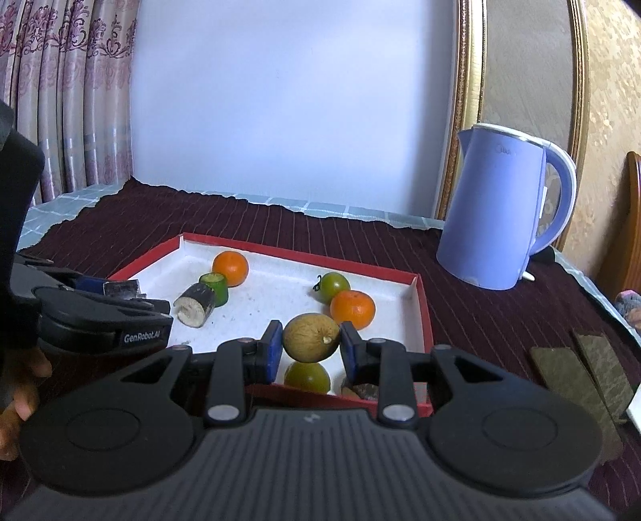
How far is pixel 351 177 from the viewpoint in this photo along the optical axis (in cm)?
88.1

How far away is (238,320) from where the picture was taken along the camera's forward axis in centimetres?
29.1

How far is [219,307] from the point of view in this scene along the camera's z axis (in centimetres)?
30.5

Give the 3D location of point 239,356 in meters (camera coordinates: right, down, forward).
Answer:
(-0.022, 0.030, 0.084)

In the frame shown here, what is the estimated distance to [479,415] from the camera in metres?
0.050

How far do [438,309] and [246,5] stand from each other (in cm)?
105.3

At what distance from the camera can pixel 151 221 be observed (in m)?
0.505

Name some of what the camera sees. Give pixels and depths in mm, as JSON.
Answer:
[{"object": "tan fruit", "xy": [311, 337], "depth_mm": 128}]

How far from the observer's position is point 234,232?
489 mm

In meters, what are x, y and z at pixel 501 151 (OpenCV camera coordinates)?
(0.257, -0.142, 0.330)

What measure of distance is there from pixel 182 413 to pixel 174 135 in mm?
1171

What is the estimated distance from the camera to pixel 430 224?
0.638 meters

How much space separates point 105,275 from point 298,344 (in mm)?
339

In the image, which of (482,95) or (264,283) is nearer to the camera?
(264,283)

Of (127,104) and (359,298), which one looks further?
(127,104)

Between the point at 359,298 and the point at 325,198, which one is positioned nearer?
the point at 359,298

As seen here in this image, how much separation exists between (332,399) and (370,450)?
0.148 meters

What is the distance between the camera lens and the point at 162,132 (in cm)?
99.8
